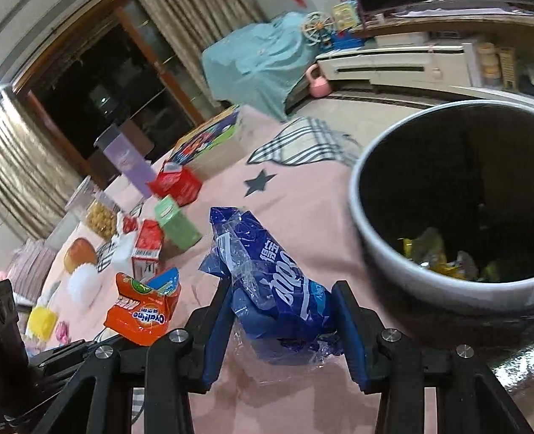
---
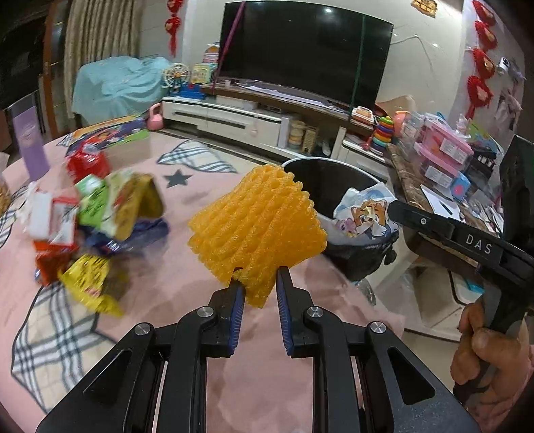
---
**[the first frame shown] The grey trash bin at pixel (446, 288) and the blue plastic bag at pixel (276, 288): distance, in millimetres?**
80 mm.

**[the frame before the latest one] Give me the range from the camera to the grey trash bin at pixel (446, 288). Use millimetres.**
97 mm.

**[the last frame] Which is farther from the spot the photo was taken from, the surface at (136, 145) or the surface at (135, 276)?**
The surface at (136, 145).

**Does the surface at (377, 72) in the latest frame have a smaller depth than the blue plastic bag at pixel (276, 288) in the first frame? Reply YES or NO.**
NO.

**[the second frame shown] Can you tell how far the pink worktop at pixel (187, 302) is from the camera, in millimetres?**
166 mm.

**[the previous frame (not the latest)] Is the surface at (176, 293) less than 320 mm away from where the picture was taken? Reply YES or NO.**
YES.

